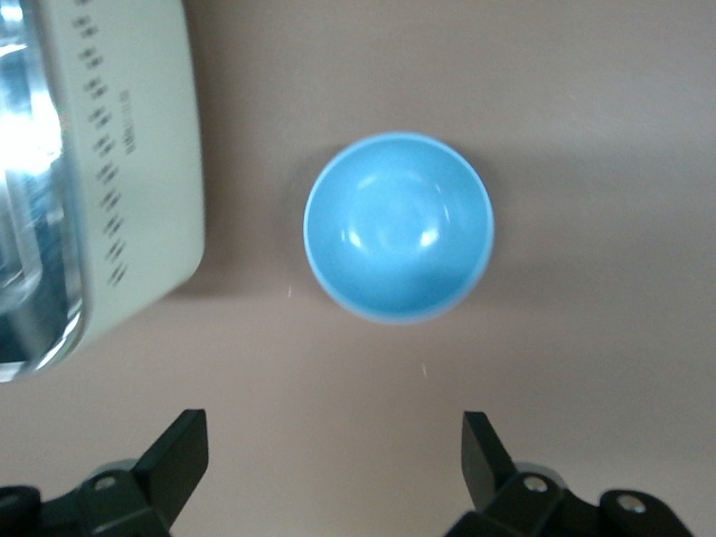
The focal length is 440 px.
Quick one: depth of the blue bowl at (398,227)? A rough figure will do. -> 346 millimetres
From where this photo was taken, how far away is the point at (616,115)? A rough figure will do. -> 331 millimetres
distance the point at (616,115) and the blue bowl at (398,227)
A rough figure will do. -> 188 millimetres
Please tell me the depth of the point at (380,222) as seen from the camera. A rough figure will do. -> 346 millimetres
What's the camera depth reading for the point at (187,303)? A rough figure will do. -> 378 millimetres
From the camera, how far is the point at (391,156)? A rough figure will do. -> 313 millimetres
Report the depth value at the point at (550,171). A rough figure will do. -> 343 millimetres
